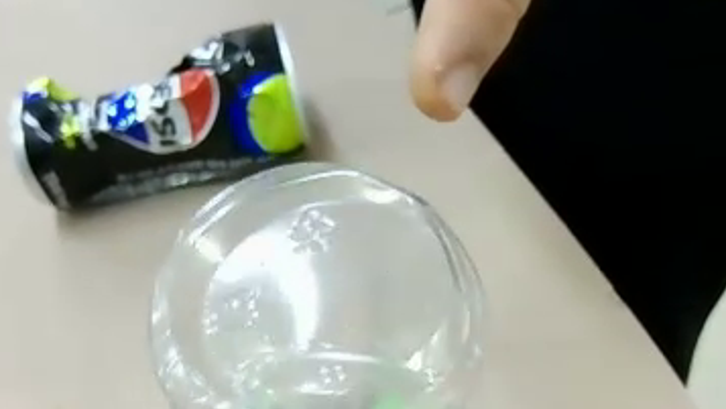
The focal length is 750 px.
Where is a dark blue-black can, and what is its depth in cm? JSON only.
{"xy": [161, 117], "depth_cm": 26.5}
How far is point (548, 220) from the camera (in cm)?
24.7
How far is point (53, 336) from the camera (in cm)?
25.7
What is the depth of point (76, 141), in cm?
26.7
